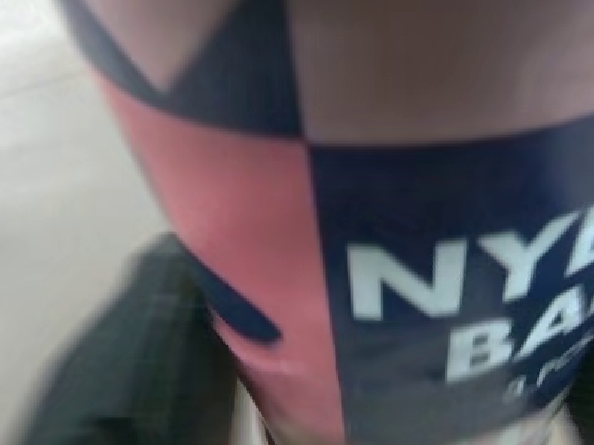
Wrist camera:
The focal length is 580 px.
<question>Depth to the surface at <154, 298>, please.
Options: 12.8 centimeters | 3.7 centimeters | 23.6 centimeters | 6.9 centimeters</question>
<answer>6.9 centimeters</answer>
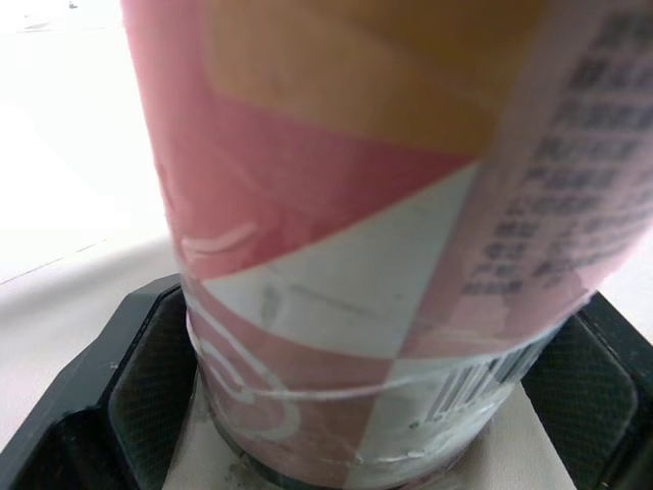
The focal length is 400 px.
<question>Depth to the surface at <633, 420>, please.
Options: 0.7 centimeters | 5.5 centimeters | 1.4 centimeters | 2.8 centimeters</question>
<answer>5.5 centimeters</answer>
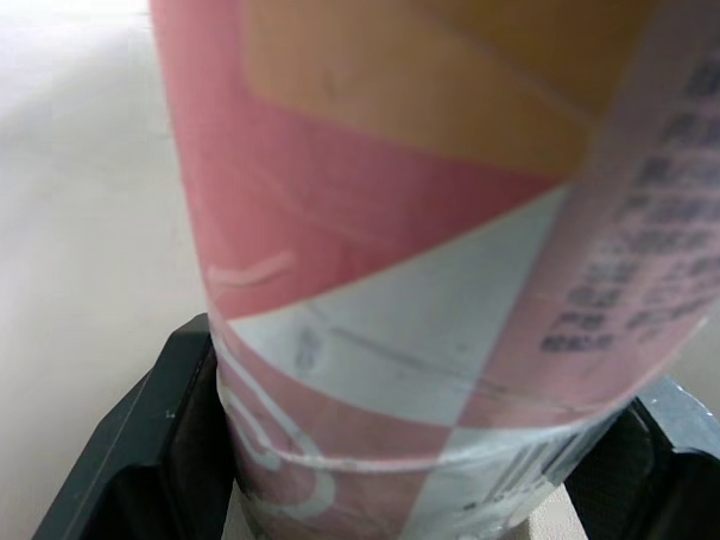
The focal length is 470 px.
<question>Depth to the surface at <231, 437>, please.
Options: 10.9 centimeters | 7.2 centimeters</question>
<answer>7.2 centimeters</answer>
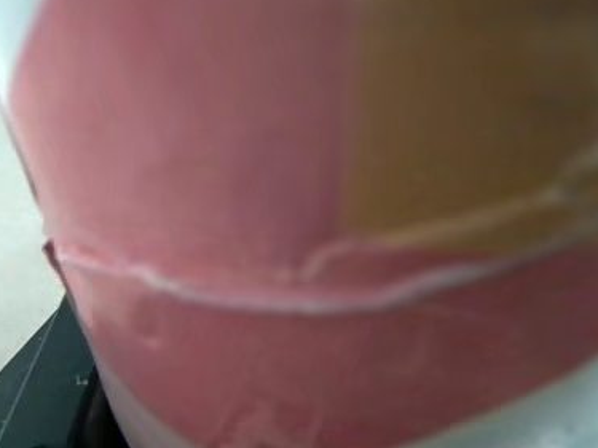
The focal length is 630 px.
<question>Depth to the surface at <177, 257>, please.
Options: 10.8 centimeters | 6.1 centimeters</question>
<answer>6.1 centimeters</answer>
